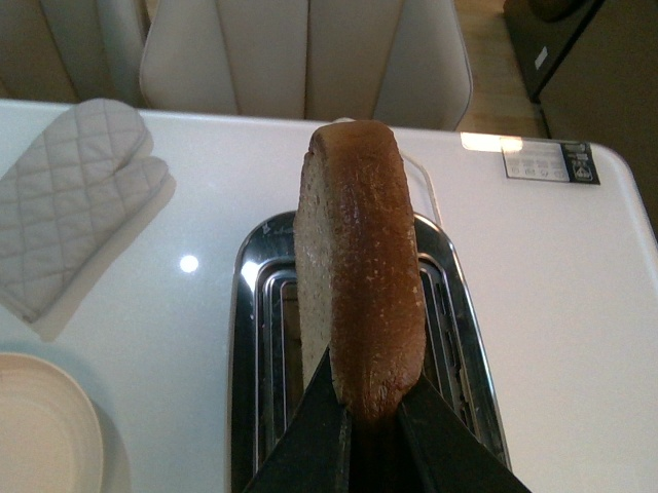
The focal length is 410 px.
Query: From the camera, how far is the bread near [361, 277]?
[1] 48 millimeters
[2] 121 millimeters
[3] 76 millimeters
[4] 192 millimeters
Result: 3
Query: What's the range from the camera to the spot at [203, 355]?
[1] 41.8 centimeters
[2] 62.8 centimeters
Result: 1
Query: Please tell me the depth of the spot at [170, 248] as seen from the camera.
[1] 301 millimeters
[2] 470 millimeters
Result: 2
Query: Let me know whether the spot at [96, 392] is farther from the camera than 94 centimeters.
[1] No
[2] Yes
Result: 1
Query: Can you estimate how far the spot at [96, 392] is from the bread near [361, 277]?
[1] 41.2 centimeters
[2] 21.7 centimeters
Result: 1
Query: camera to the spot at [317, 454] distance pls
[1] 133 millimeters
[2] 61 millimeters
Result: 2
